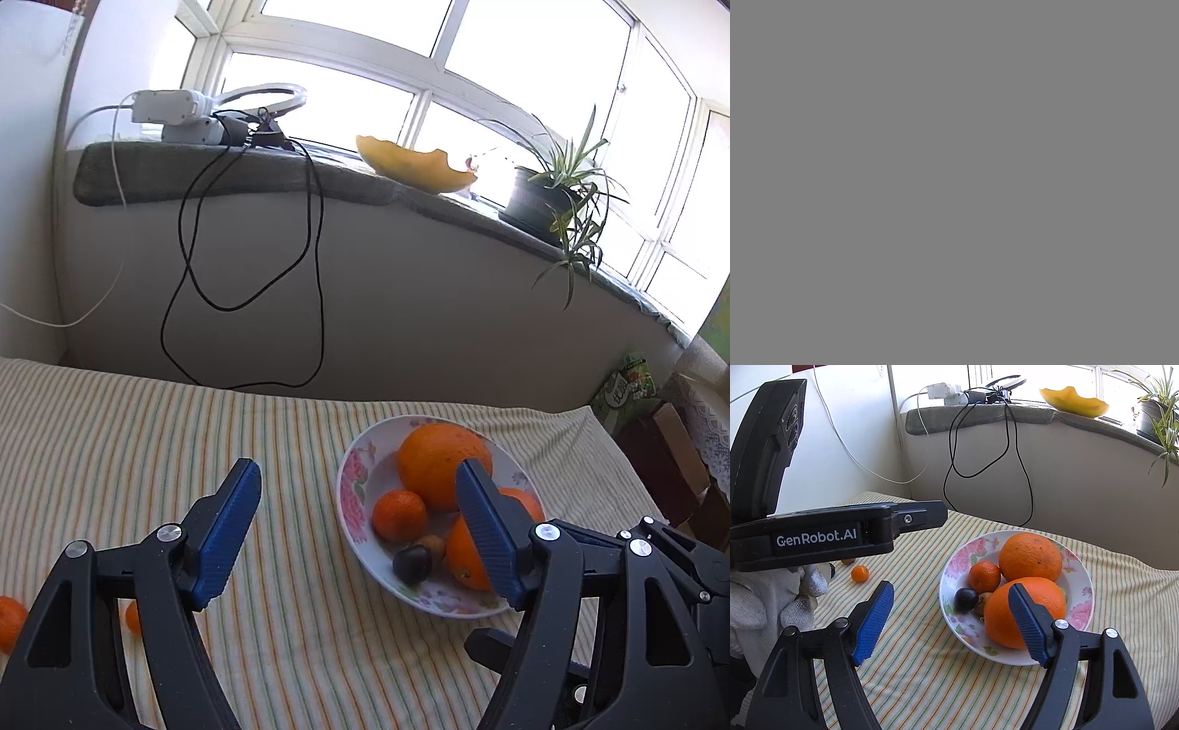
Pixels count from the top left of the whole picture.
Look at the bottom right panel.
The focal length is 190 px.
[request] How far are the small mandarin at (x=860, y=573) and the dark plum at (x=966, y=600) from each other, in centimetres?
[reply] 15.7 centimetres
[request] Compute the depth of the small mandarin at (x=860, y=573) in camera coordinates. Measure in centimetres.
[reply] 24.6 centimetres
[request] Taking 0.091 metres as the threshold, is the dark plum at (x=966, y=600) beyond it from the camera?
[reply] yes
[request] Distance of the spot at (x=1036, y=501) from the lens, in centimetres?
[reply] 45.2 centimetres
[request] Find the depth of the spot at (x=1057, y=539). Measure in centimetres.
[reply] 27.9 centimetres
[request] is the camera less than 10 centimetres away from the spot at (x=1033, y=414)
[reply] no
